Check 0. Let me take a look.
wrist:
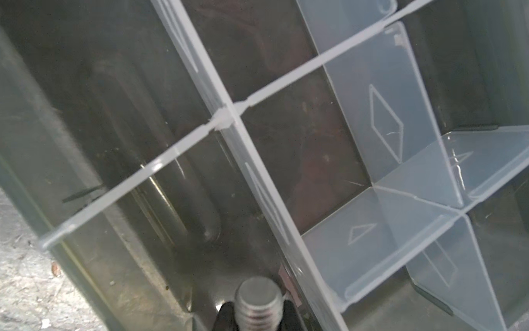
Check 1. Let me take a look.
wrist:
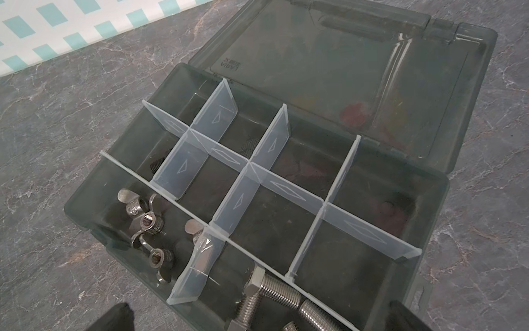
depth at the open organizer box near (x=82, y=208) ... 26.6 cm
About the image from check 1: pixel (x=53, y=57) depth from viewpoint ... 47.5 cm
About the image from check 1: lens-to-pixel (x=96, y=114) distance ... 36.7 cm
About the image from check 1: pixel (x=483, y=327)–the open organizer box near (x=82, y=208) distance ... 37.5 cm
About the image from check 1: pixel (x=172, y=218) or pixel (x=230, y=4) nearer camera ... pixel (x=172, y=218)
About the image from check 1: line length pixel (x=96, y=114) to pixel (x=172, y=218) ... 20.6 cm
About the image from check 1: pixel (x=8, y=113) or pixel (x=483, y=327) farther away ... pixel (x=8, y=113)
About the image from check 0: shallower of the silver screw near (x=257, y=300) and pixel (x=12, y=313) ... the silver screw near (x=257, y=300)
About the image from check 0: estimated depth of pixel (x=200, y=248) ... 13.1 cm
